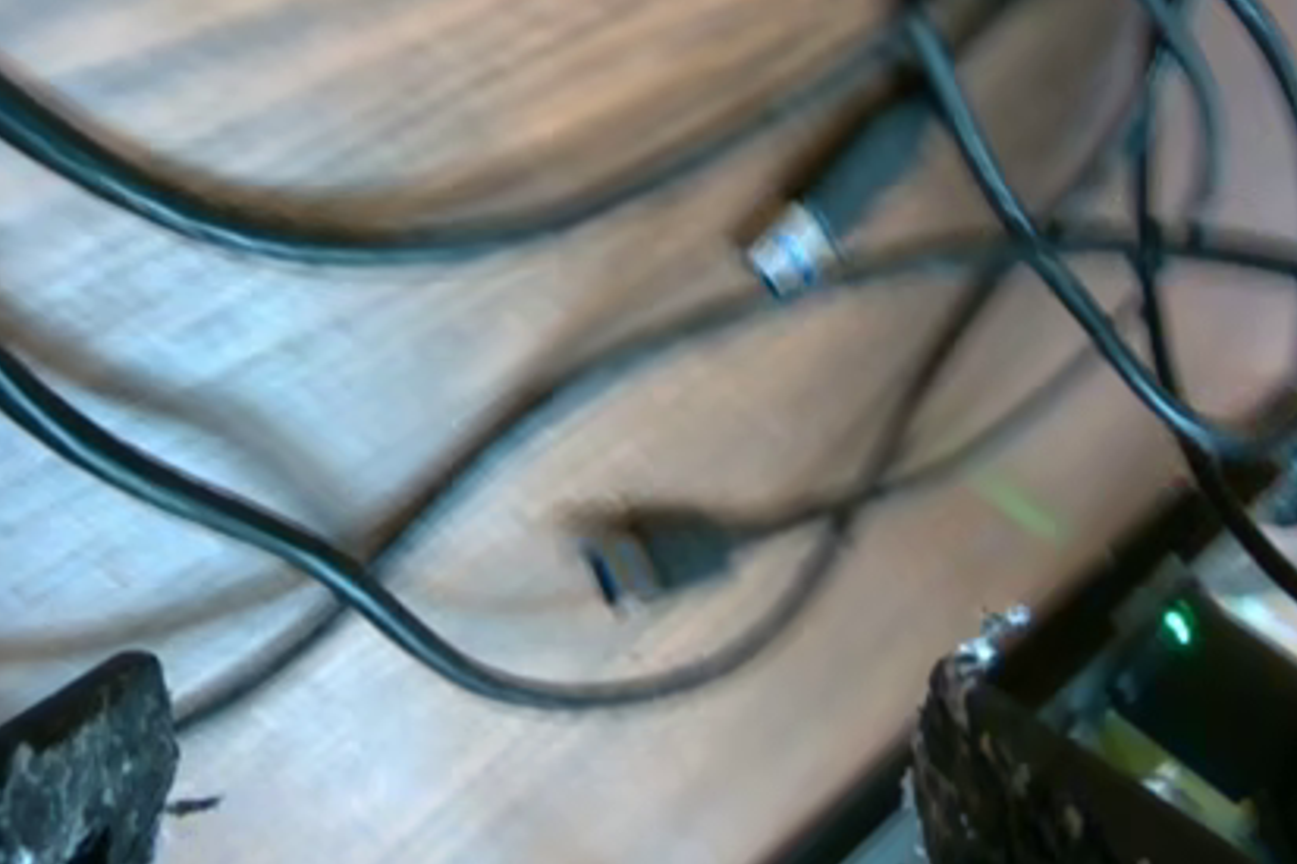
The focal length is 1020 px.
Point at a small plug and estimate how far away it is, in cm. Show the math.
Pixel: (808, 224)
Edges: (761, 276), (927, 122)
Apparent size = √((927 - 761)² + (276 - 122)²) = 226 px
Real size ≈ 3.9 cm
Depth = focal length · real size / apparent size = 1020 · 3.9 / 226 = 17.6 cm
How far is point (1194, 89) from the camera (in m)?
0.236
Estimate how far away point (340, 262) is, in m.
0.122
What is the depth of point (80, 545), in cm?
12.3
